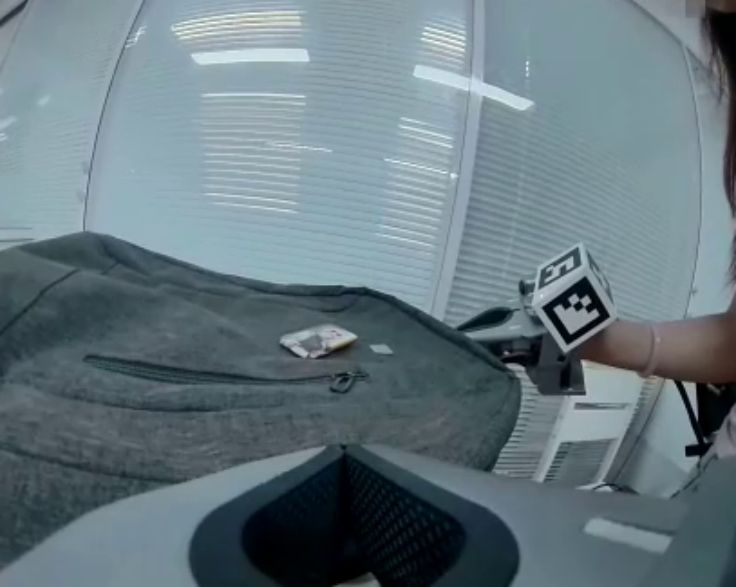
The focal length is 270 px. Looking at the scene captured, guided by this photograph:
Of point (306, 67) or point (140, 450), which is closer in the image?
point (140, 450)

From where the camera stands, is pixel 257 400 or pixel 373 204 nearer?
pixel 257 400

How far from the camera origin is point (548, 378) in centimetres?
27.5

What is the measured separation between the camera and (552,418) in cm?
79.2

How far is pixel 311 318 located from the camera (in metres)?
0.309

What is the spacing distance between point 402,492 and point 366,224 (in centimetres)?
65.6

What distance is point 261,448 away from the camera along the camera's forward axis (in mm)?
91

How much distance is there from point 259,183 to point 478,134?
58.4 cm

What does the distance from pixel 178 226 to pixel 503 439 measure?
83.0cm

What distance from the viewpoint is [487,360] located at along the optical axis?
0.245 metres

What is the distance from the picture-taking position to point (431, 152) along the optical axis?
0.665 m

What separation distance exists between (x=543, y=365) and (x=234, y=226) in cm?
71.3

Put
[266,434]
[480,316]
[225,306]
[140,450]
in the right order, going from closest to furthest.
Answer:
1. [140,450]
2. [266,434]
3. [225,306]
4. [480,316]

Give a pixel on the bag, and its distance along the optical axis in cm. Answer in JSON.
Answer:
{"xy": [129, 382], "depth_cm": 9.3}

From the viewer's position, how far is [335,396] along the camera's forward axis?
0.147 metres

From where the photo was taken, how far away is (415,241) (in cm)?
69.5

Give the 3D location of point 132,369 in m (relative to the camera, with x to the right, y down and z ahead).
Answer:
(-0.117, 0.036, 0.104)

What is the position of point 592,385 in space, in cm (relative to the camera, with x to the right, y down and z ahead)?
(65.9, 25.4, 65.5)
